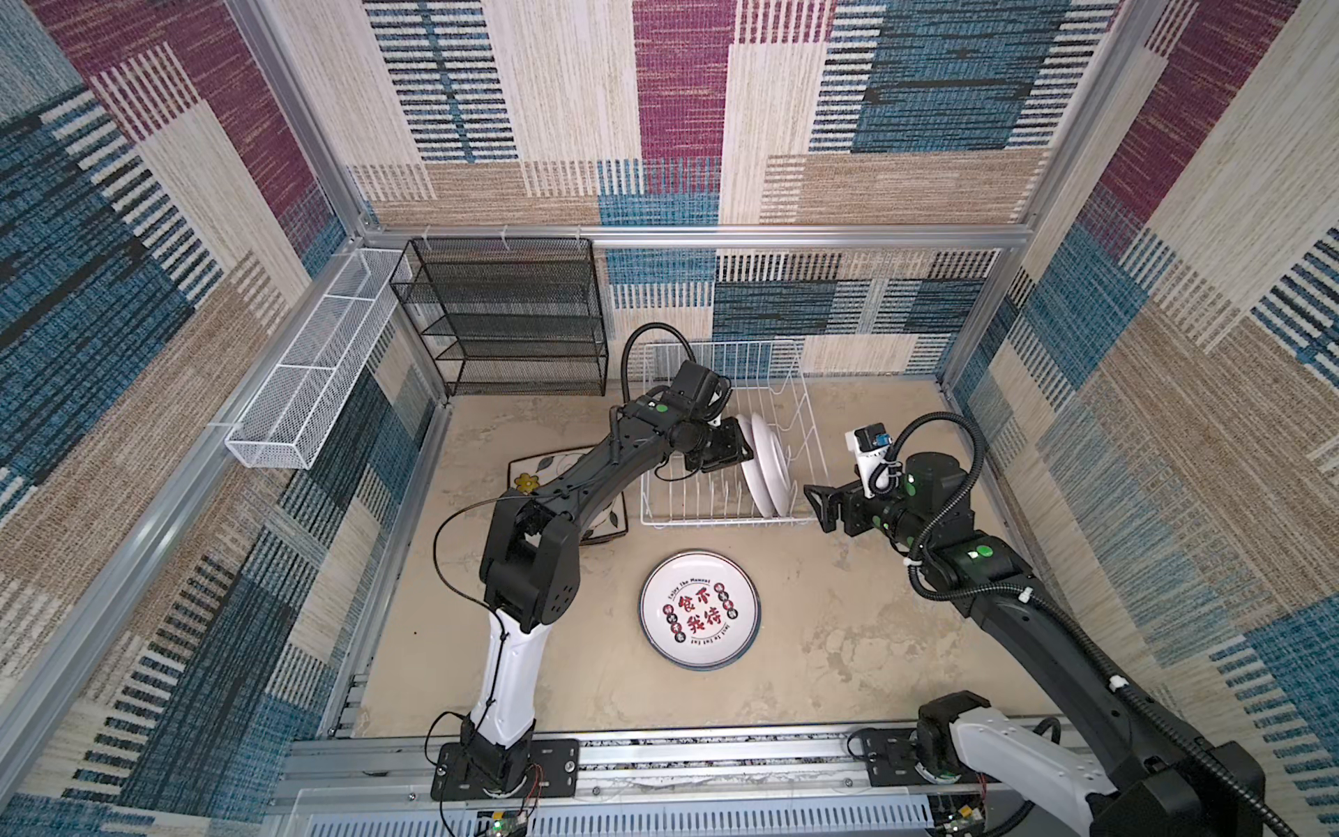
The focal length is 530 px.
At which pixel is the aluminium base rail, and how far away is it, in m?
(785, 784), 0.741 m
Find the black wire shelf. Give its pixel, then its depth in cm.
(496, 315), 111.2 cm
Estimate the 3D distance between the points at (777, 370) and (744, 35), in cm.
67.5
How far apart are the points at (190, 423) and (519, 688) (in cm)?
49.7
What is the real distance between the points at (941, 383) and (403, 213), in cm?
117.5
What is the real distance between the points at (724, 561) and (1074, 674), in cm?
52.4
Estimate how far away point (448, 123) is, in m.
0.81
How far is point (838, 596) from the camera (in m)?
0.91
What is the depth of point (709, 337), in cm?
117.9
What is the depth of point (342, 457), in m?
0.90
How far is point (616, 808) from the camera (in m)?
0.72
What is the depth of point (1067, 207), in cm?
88.2
